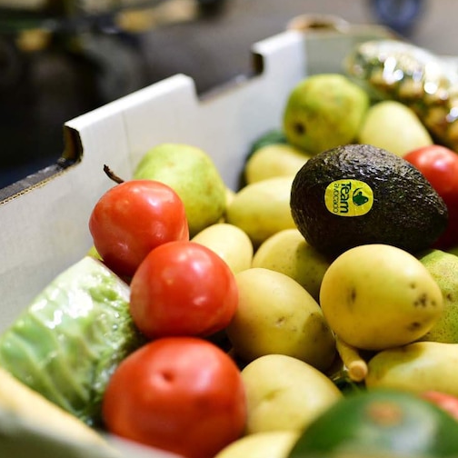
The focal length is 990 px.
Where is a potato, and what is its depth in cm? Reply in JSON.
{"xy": [433, 371], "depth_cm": 59.9}
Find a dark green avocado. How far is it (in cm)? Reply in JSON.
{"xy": [383, 433], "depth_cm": 48.7}
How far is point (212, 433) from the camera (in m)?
0.543
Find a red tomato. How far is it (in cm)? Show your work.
Location: (176, 399)
Edges: (107, 388), (245, 410)
Size in the image = sqrt((245 - 107)^2 + (410 - 388)^2) = 140 px
Physical size: about 7.6 cm
Distance from the camera = focal length * physical size / size in the image = 990 * 7.6 / 140 = 53.7 cm
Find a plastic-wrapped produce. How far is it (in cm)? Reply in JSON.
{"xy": [425, 92], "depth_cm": 91.1}
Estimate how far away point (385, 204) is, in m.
0.657
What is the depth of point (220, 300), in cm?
59.6
